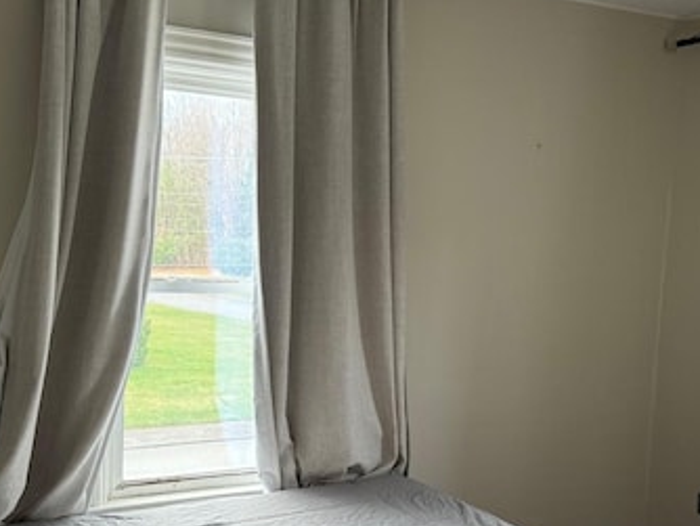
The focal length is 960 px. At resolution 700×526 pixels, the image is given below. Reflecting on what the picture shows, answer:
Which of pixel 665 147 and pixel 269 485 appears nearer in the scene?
pixel 269 485

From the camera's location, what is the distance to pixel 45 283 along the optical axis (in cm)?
262

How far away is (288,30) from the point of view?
3.04 meters

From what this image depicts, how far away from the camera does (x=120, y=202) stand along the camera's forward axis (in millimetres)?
2759

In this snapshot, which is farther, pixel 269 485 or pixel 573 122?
pixel 573 122

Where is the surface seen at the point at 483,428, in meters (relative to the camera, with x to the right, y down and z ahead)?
(0.51, 0.63, 3.62)

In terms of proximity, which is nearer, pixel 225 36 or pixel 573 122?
pixel 225 36

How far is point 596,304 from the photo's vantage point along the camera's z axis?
385cm

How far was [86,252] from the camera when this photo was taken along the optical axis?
2780 mm

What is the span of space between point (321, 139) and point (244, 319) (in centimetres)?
65

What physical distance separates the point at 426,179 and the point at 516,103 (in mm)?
484

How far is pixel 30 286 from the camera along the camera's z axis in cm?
263

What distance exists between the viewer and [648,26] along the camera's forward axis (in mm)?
3903

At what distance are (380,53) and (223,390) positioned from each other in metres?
1.22

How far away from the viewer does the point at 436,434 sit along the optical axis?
11.6 feet

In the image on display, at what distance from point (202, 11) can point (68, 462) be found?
4.66 feet

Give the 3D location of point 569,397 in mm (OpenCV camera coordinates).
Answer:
(875, 535, 3797)

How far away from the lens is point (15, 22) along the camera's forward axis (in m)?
2.77

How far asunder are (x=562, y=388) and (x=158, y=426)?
1615 millimetres

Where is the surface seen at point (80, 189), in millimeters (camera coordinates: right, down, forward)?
(-762, -204, 2783)

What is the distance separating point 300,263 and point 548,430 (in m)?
1.33
